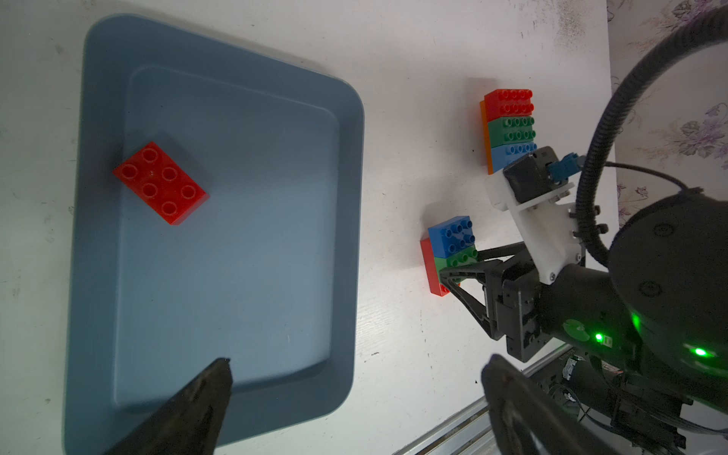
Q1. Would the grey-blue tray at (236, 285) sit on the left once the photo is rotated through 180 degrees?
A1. no

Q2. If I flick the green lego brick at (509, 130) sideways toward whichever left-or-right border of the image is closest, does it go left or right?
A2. right

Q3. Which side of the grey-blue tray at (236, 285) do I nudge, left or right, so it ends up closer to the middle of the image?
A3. left

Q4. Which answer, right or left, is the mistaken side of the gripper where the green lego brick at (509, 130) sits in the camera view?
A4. left

